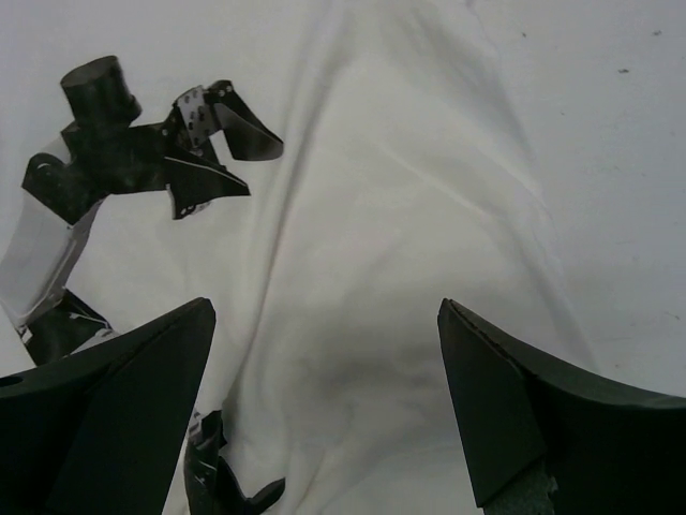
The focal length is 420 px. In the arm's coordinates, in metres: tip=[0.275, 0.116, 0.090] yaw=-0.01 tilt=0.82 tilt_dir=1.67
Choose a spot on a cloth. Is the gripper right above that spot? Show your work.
Cloth: pixel (399, 203)
Where the gripper would land: (349, 284)
Error right in the image ~ 0.026 m
Error up in the image ~ 0.043 m
Image right, in the arm's axes = (cos(yaw), sin(yaw)) = (cos(-0.01), sin(-0.01)) = (1.000, -0.010)
Image up, in the arm's axes = (-sin(yaw), cos(yaw)) = (0.010, 1.000)
Move = error right * image right + error up * image up = 0.026 * (1.000, -0.010) + 0.043 * (0.010, 1.000) = (0.026, 0.043) m
Goal = tip + move = (0.275, 0.116) + (0.026, 0.043) = (0.301, 0.159) m
Length of the move = sqrt(0.026**2 + 0.043**2) = 0.050 m
Lined up (within 0.02 m)? 0.050 >= 0.02, so no
